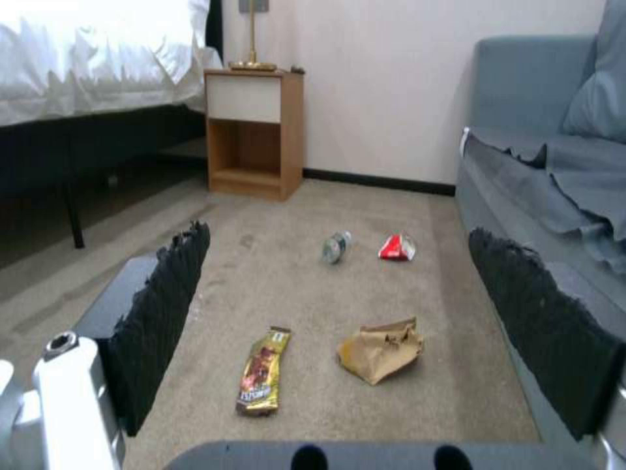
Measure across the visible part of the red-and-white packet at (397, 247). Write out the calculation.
True size ≈ 12.3 cm
Endpoints: (381, 247), (415, 247)
Apparent size = 415 - 381 = 34 px
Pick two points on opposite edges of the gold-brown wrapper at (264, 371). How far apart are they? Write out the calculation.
True size ≈ 7.3 cm
Endpoints: (244, 367), (280, 374)
Apparent size = √((280 - 244)² + (374 - 367)²) = 37 px
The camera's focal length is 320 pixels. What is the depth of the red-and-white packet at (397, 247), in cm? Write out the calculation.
Depth = focal length · true size / apparent size = 320 · 12.3 / 34 = 115.8 cm
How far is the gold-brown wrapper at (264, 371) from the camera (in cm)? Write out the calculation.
Depth = focal length · true size / apparent size = 320 · 7.3 / 37 = 63.1 cm
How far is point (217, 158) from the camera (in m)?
1.612
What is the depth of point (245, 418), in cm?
56.7
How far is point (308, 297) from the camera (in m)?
0.878
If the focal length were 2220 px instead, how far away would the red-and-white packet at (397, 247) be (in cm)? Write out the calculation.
Depth = focal length · true size / apparent size = 2220 · 12.3 / 34 = 803.1 cm
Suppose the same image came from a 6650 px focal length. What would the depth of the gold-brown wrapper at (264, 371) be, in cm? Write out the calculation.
Depth = focal length · true size / apparent size = 6650 · 7.3 / 37 = 1312.0 cm
